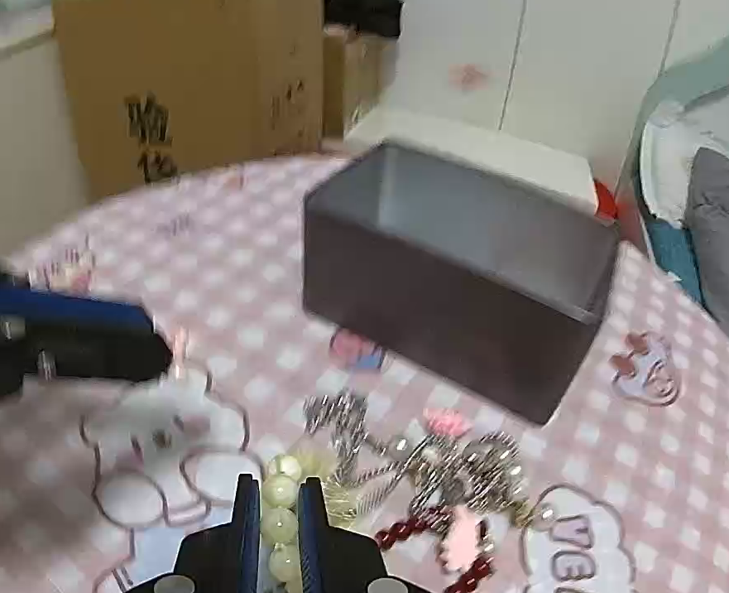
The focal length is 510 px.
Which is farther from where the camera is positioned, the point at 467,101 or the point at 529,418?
the point at 467,101

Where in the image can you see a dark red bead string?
(410, 530)

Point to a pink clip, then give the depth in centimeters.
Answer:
(467, 538), 17.3 centimeters

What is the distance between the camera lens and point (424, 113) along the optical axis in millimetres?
1421

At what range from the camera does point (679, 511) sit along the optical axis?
197 mm

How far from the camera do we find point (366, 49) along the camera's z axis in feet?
3.85

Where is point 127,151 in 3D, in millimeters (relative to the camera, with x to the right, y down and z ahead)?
(-461, -305, 925)

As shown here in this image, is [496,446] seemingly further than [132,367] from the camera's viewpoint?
Yes

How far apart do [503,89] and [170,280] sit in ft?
4.21

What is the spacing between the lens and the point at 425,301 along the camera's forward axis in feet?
0.73

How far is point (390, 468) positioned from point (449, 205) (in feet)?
0.52

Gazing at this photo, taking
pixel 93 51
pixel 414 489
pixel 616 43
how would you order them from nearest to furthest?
pixel 414 489 → pixel 93 51 → pixel 616 43

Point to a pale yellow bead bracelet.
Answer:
[281, 518]

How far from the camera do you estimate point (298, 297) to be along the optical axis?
0.28 m

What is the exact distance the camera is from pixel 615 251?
23.5 centimetres

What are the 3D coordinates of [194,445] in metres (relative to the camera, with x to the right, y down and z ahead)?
(-0.070, 0.062, 0.200)

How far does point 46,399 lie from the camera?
8.12 inches

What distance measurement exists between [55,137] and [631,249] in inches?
40.79

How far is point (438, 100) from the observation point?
1389 millimetres

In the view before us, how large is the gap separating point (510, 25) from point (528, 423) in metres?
1.28
